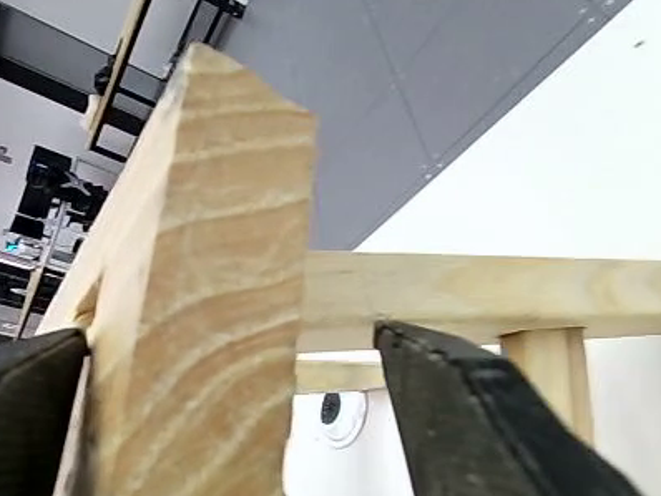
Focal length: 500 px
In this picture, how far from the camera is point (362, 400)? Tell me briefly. 345 mm, roughly.
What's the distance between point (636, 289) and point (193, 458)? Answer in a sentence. My estimate is 148 mm.
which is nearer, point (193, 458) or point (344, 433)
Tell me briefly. Should be point (193, 458).
